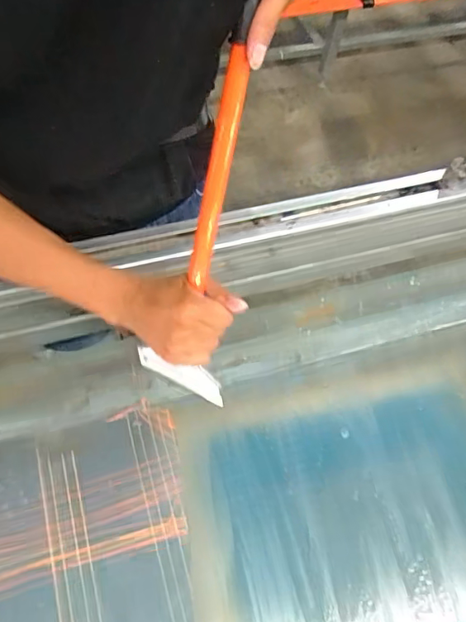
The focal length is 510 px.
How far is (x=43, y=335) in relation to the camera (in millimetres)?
658

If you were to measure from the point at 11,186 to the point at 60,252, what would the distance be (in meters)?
0.112

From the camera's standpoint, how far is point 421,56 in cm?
214.6

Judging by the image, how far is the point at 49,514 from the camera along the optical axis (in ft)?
1.554

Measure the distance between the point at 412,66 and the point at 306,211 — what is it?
5.853ft

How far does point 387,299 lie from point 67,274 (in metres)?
0.380

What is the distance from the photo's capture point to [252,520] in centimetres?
49.4

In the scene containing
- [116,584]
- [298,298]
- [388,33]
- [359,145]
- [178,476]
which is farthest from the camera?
[388,33]

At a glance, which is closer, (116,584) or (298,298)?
(116,584)

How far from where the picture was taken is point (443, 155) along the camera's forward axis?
191.7cm

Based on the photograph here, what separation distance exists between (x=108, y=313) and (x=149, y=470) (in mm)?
162

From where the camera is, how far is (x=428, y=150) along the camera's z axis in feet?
6.209

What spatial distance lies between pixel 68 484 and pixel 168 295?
0.681ft

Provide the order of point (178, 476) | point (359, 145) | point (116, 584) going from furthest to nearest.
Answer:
1. point (359, 145)
2. point (178, 476)
3. point (116, 584)

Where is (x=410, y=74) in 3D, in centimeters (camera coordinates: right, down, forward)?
(71.5, -95.6, 208.7)

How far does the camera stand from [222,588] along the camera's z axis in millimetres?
465

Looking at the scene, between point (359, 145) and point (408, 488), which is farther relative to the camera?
point (359, 145)

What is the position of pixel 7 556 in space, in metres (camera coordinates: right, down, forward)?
(-0.204, 0.222, 0.453)

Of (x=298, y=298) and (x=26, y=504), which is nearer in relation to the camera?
(x=26, y=504)

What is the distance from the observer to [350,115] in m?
1.900

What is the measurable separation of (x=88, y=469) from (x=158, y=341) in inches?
5.67

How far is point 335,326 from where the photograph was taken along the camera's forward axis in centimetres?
60.6

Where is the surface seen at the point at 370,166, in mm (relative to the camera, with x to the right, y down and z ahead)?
(479, -506, 1802)
